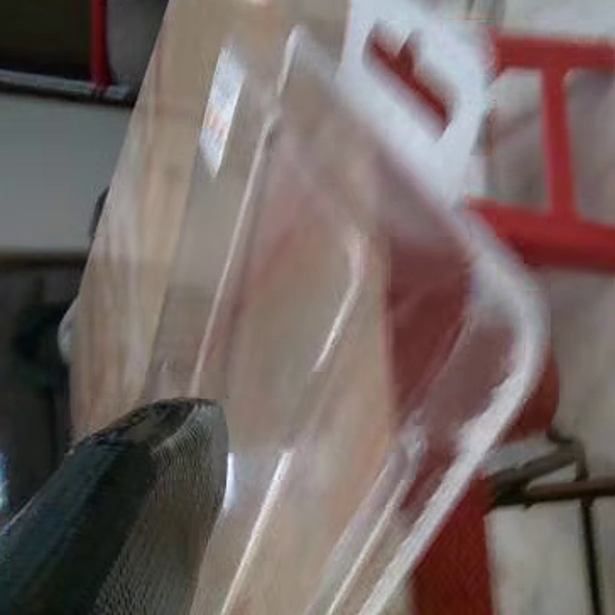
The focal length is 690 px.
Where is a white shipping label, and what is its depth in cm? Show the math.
Pixel: (228, 76)
Edge pixels: (206, 160), (234, 56)
Size in pixels = √((234 - 206)² + (160 - 56)²) = 108 px
Real size ≈ 3.1 cm
Depth = focal length · real size / size in pixels = 690 · 3.1 / 108 = 19.8 cm
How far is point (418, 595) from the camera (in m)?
0.112
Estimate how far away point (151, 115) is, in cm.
28.2
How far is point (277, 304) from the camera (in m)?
0.160
